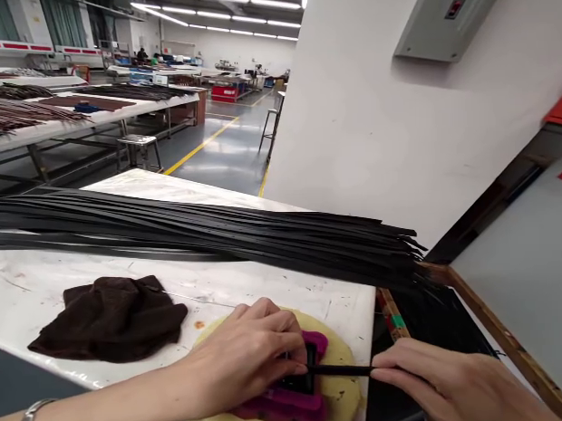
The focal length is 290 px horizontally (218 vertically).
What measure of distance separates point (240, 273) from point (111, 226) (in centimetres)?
28.0

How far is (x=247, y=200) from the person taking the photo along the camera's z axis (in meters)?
0.772

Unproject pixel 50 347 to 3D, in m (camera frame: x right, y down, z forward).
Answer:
(-0.274, 0.216, 0.315)

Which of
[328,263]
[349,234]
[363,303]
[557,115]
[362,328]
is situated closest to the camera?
[362,328]

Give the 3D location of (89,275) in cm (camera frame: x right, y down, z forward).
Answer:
(-31.0, 14.0, 44.1)

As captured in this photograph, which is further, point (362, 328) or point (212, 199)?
point (212, 199)

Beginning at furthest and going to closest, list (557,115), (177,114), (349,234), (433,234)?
(177,114) > (433,234) > (557,115) > (349,234)

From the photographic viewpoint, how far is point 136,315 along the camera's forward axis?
0.362m

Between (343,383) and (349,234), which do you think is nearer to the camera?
(343,383)

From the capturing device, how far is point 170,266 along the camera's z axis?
1.590 feet

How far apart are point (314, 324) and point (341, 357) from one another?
0.055m

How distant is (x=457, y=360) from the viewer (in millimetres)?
215

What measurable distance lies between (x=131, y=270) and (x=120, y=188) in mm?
364

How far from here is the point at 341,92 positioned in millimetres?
923

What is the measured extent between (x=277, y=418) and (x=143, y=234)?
42.8cm

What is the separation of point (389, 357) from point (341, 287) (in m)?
0.280

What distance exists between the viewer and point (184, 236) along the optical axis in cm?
54.6

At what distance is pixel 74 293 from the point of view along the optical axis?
402 mm

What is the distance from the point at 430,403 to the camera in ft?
0.712

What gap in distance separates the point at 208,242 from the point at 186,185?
12.62 inches

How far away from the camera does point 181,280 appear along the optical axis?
0.463 m

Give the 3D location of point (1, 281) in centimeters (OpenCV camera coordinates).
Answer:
(-42.5, 14.2, 40.2)
